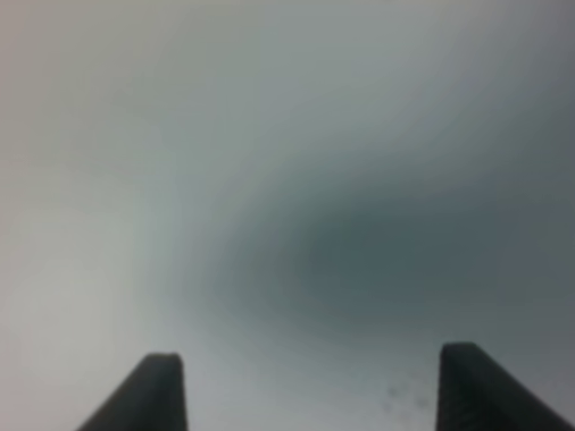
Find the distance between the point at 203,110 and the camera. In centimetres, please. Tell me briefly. The camera is separated from the point at 203,110 by 20.4 cm.
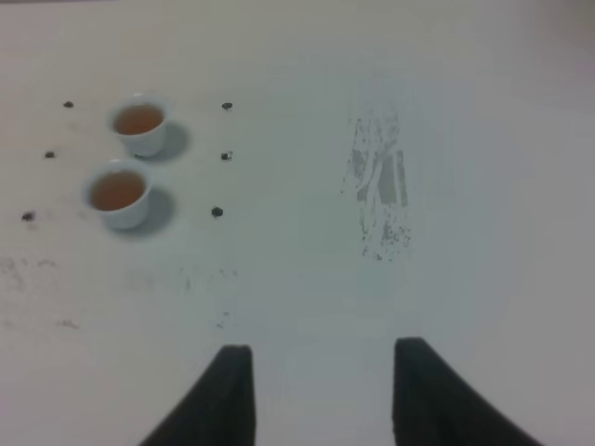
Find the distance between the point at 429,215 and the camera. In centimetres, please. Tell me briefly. The camera is separated from the point at 429,215 by 47.1 cm.
